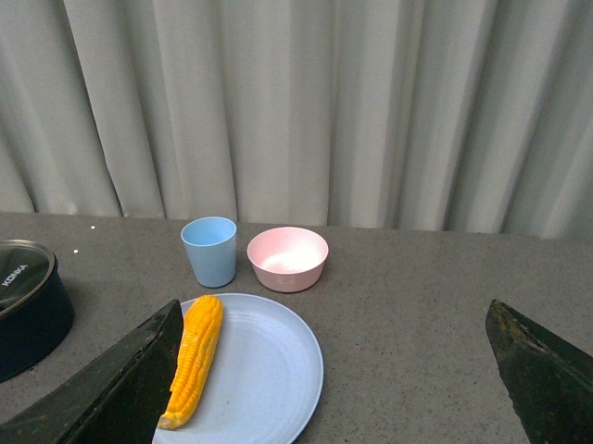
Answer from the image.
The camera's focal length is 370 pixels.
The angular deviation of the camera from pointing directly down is 60°.
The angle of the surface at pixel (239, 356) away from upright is 89°.
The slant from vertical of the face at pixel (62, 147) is 7°.
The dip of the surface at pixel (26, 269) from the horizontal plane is 48°.
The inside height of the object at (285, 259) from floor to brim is 4 cm.
